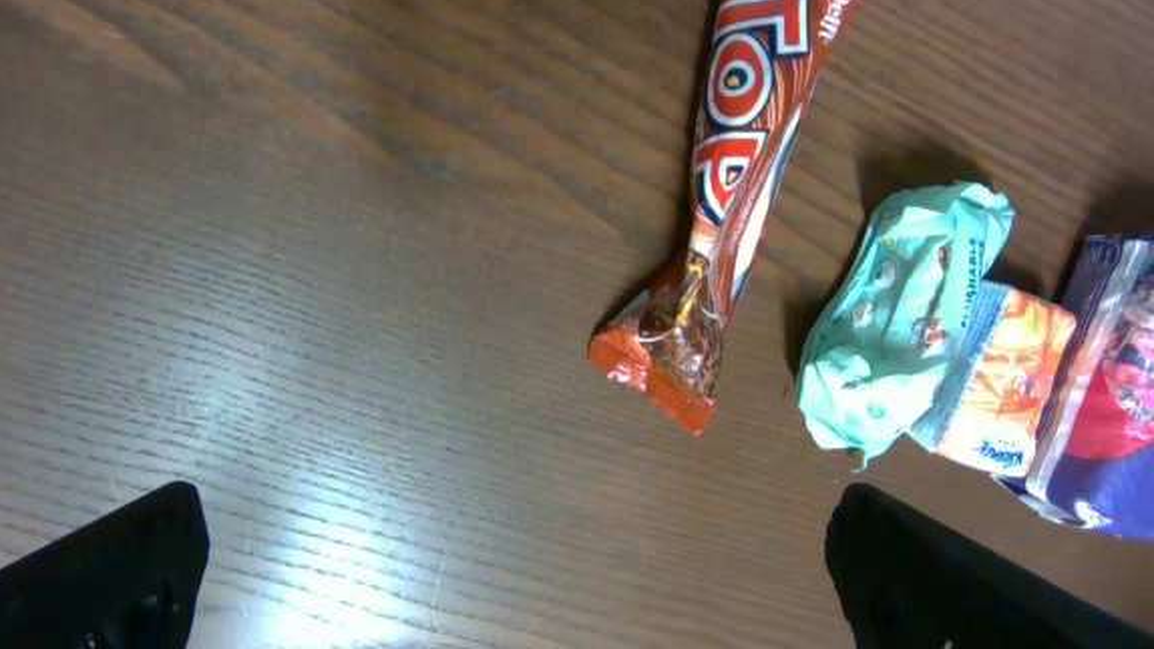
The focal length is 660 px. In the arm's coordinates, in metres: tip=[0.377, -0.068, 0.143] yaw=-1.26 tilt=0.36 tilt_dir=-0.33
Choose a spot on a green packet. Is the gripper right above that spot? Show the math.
Green packet: pixel (883, 340)
Where the gripper would land: (426, 312)
Error right in the picture: about 0.166 m
Error up in the picture: about -0.010 m
Picture right, in the arm's axes = (cos(yaw), sin(yaw)) = (cos(-1.26), sin(-1.26)) = (0.306, -0.952)
Picture up, in the arm's axes = (-sin(yaw), cos(yaw)) = (0.952, 0.306)
Move = error right * picture right + error up * picture up = 0.166 * (0.306, -0.952) + (-0.010) * (0.952, 0.306) = (0.041, -0.161) m
Target = tip + move = (0.377, -0.068) + (0.041, -0.161) = (0.418, -0.229) m
Length of the move = sqrt(0.041^2 + (-0.161)^2) = 0.166 m
Lined up (within 0.02 m)? 0.166 >= 0.02, so no
